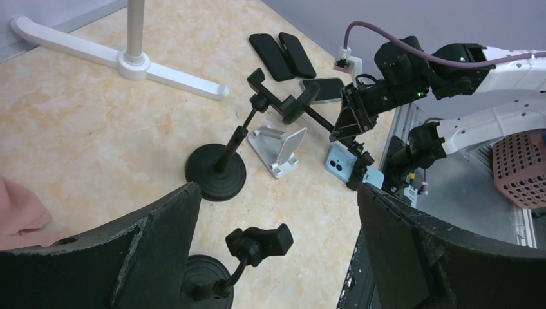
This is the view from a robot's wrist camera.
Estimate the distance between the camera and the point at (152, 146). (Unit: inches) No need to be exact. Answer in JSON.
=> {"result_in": 19}
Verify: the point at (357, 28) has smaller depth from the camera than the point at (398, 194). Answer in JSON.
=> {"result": false}
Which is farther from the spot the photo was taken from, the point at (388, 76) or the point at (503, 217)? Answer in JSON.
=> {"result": "point at (503, 217)"}
